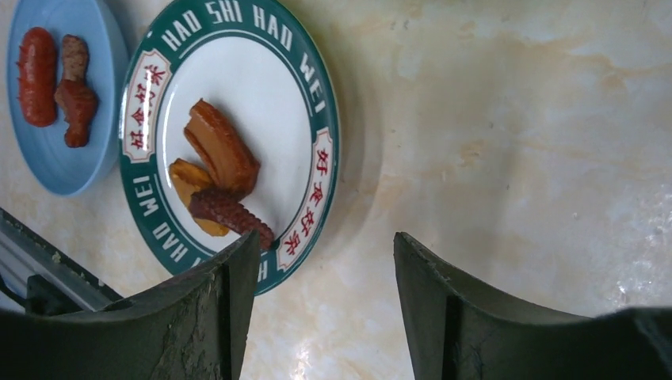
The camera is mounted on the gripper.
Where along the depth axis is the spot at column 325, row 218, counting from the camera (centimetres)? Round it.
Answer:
18
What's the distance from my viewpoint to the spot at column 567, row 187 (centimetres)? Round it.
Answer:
15
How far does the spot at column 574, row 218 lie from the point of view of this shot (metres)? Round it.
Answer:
0.15
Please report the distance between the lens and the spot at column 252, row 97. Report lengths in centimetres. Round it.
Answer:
22
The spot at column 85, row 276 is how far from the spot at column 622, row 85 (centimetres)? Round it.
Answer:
48
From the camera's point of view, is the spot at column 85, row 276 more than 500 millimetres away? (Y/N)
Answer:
N.
